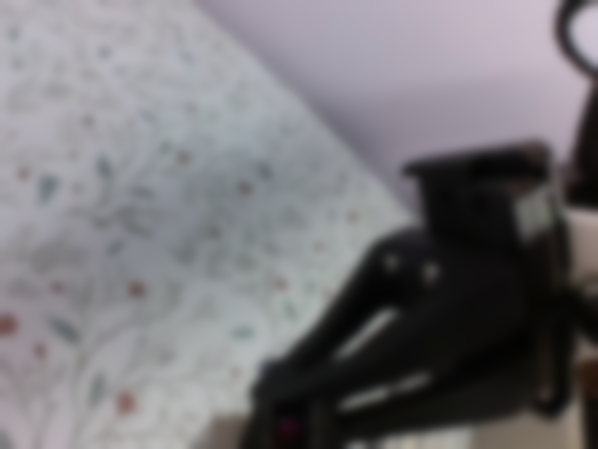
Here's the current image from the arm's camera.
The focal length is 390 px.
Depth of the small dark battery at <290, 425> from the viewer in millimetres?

95

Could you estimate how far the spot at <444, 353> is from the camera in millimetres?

93

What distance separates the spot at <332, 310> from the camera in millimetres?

127

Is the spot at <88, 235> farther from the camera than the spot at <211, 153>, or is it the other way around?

spot at <211, 153>

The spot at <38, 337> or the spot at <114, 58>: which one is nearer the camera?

spot at <38, 337>

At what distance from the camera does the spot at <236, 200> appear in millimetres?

401

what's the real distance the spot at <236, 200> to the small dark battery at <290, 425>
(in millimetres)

323

